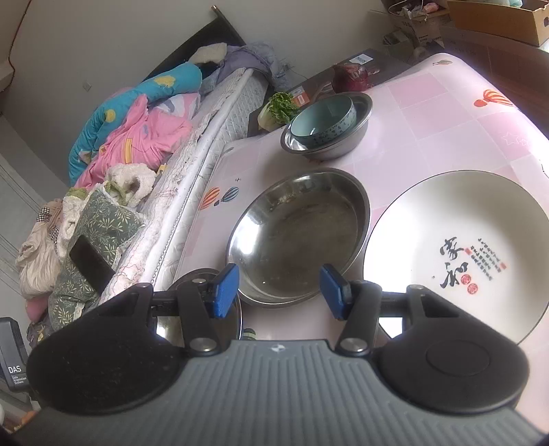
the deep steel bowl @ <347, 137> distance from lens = 342 mm
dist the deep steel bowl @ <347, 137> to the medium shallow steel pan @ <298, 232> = 149 mm
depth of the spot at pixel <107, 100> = 902 mm
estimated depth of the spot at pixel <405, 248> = 225 mm
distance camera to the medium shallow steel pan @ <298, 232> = 338 mm
